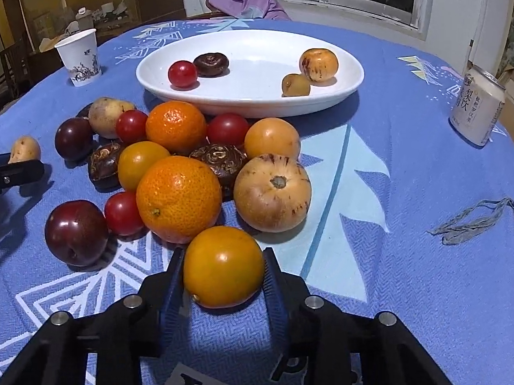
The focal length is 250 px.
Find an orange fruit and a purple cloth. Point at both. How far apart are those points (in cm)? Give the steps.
Orange fruit: pixel (179, 194), depth ≈ 11.9 cm
Purple cloth: pixel (242, 5), depth ≈ 90.4 cm
Difference in the image plane ≈ 85.3 cm
Depth difference = 90.4 − 11.9 = 78.5 cm
Distance = √(difference in the image plane² + depth difference²) = √(85.3² + 78.5²) = 115.9 cm
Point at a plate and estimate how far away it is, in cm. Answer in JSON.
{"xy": [262, 56], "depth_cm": 31.8}
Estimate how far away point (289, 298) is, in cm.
8.1
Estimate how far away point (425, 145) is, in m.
0.190
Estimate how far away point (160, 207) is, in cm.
12.0
